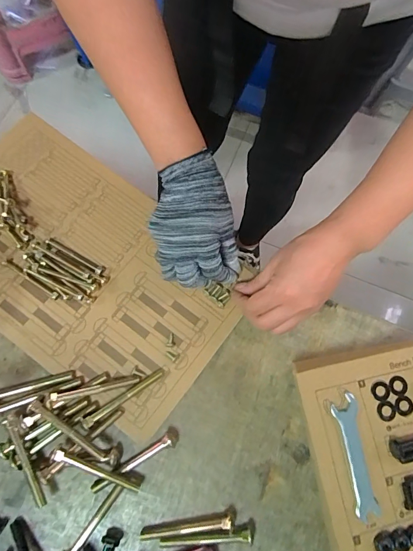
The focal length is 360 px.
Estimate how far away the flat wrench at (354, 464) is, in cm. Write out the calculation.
Edges: (344, 393), (371, 517)
True size across the view ≈ 12.7 cm
Apparent size = √((371 − 344)² + (517 − 393)²) = 127 px
Distance from the camera = focal length × true size ÷ apparent size = 360 × 12.7 ÷ 127 = 36.0 cm
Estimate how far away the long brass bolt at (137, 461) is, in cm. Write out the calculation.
Edges: (94, 493), (178, 431)
True size across the view ≈ 11.1 cm
Apparent size = √((178 − 94)² + (493 − 431)²) = 104 px
Distance from the camera = focal length × true size ÷ apparent size = 360 × 11.1 ÷ 104 = 38.4 cm
